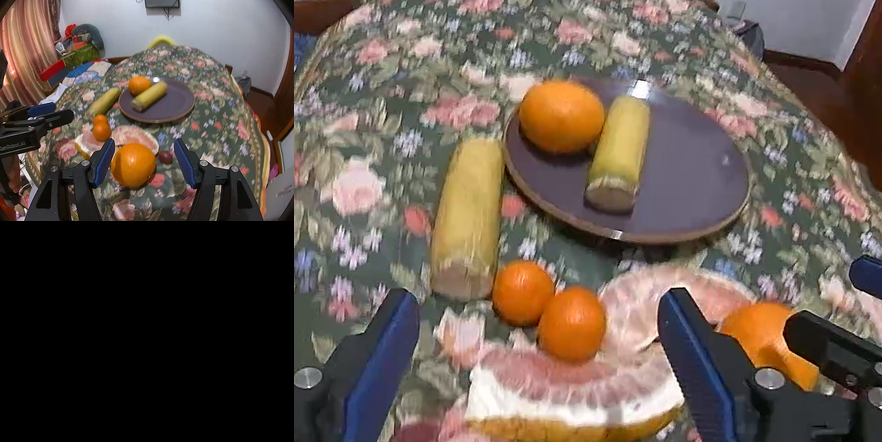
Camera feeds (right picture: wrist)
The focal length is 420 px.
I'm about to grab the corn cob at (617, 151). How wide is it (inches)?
Probably around 1.3 inches.

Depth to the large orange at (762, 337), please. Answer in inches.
The depth is 6.3 inches.

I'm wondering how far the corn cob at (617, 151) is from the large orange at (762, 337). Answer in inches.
Around 6.2 inches, point to point.

